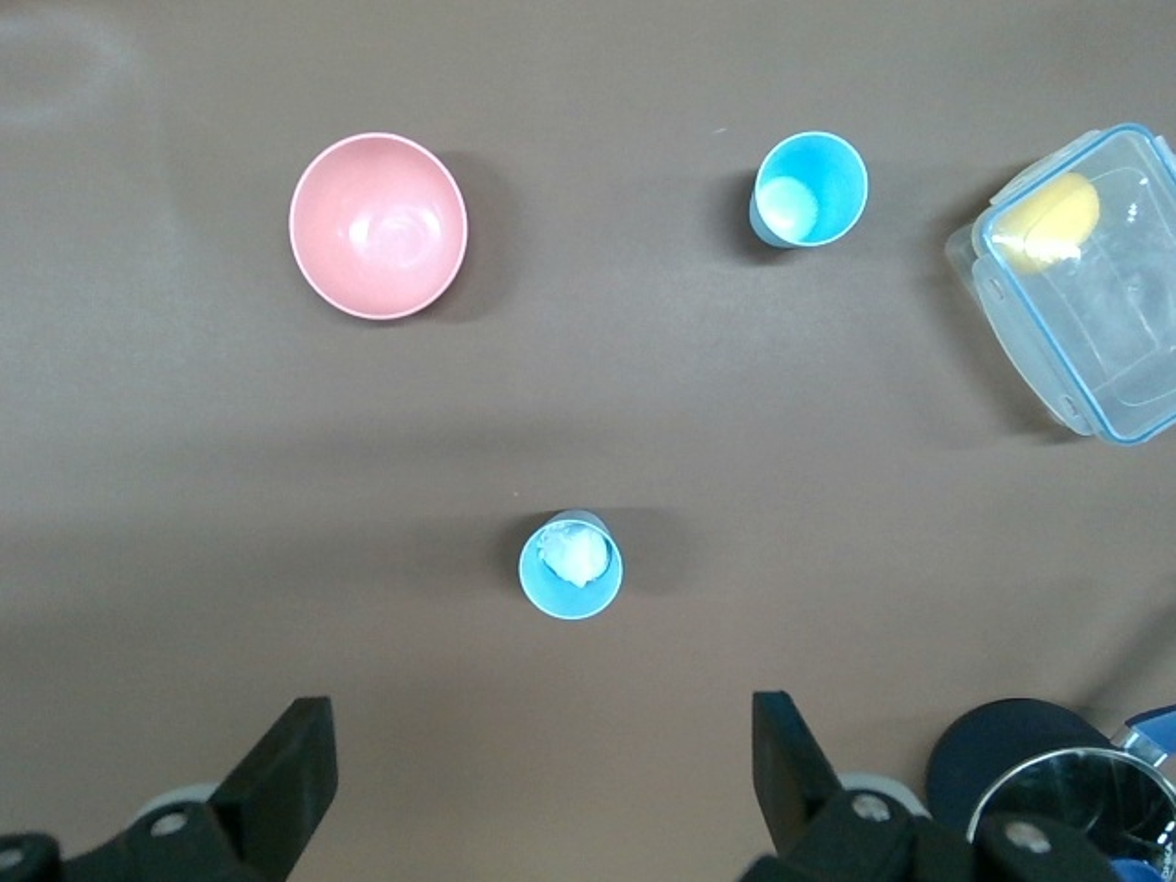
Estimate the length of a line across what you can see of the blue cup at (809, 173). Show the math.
Actual span ~ 8.3 cm
Opposite edges: (809, 133), (809, 247)
Span in pixels = 247 - 133 = 114 px
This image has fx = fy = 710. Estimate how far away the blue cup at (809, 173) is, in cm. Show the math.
Distance = focal length * actual span / span in pixels = 710 * 8.3 / 114 = 51.7 cm
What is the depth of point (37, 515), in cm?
62.0
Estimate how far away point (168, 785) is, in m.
0.647
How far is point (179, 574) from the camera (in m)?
0.622
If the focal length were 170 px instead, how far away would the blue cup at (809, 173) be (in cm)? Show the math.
Distance = focal length * actual span / span in pixels = 170 * 8.3 / 114 = 12.4 cm
